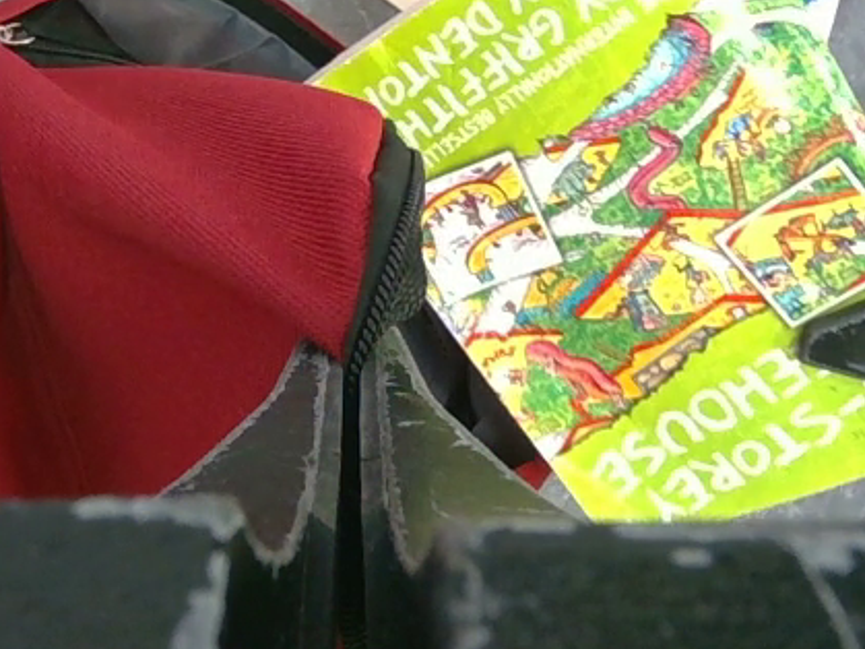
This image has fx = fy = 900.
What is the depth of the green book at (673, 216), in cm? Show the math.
True size ≈ 12.7 cm
Edge pixels: (457, 335), (861, 114)
Size in the image = √((861 − 457)² + (335 − 114)²) = 460 px
Distance = focal length × true size ÷ size in the image = 900 × 12.7 ÷ 460 = 24.8 cm
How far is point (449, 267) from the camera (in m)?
0.269
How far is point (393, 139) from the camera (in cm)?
15.0
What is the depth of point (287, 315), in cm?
13.6
